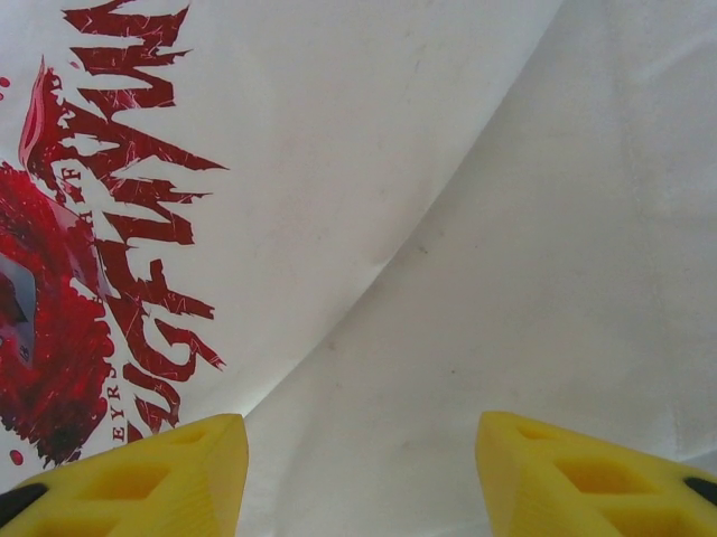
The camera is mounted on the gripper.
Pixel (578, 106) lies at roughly 4.1 inches from the camera.
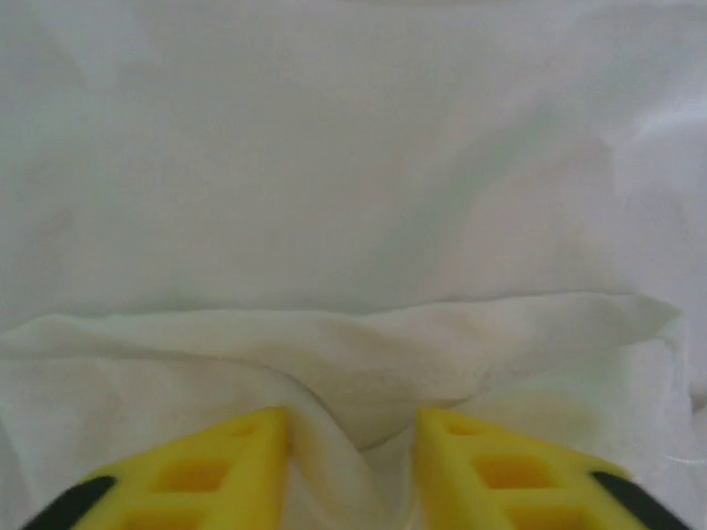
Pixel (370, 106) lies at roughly 3.5 inches from the camera.
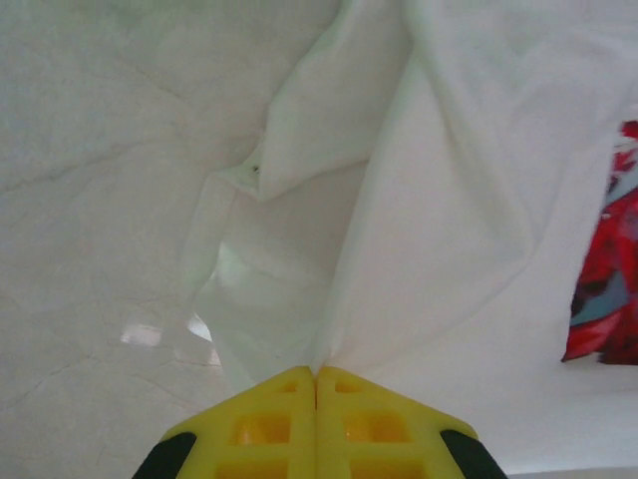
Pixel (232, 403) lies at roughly 2.9 inches from the camera.
